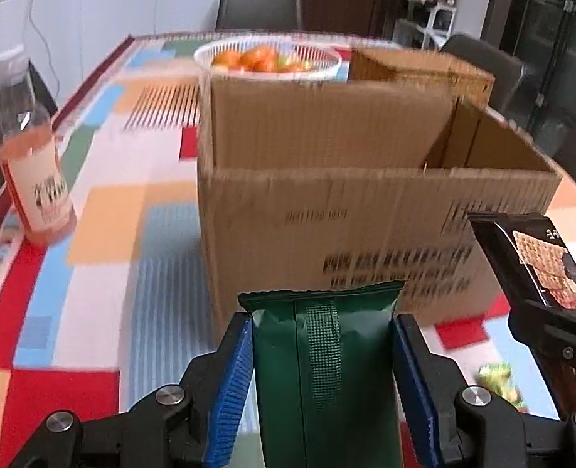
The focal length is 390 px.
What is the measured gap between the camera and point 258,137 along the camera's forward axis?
0.316m

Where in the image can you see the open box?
[365, 201]

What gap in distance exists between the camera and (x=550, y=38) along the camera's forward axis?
4.332ft

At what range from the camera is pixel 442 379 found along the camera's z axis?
80 mm

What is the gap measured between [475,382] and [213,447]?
257 mm

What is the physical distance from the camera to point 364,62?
617 mm

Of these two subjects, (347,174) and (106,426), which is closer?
(106,426)

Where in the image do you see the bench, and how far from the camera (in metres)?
[95,251], 0.343 metres

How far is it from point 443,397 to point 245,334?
54 millimetres

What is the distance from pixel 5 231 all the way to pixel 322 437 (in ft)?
1.362

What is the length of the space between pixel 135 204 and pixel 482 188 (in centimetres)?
34.3

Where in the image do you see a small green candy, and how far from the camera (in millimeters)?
(500,377), 248 millimeters

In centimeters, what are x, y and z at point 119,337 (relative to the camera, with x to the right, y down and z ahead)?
(-13.3, 8.0, 27.5)

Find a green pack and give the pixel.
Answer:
(330, 405)

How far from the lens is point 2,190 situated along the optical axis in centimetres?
40.5

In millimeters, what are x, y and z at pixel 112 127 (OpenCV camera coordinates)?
(-273, -162, 537)

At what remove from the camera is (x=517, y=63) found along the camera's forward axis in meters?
0.715

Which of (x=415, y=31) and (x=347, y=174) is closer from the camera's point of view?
(x=347, y=174)

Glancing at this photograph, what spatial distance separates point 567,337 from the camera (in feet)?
0.371

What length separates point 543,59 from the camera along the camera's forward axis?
55.24 inches
